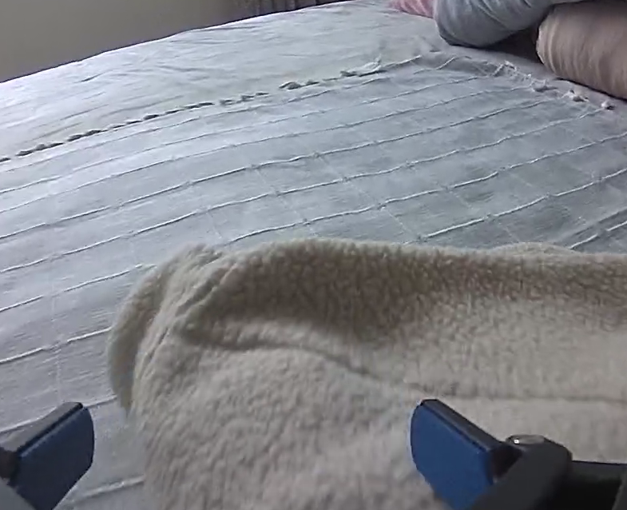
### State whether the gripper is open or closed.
It is open.

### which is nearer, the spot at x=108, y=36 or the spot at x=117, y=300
spot at x=117, y=300

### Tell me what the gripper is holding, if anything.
The gripper doesn't appear to be holding anything, though it is right over a fleecy beige blanket.

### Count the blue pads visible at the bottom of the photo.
There are two blue pads.

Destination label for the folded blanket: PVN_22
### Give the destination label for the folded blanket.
The destination label is PVN_22.

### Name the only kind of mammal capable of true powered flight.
The bat

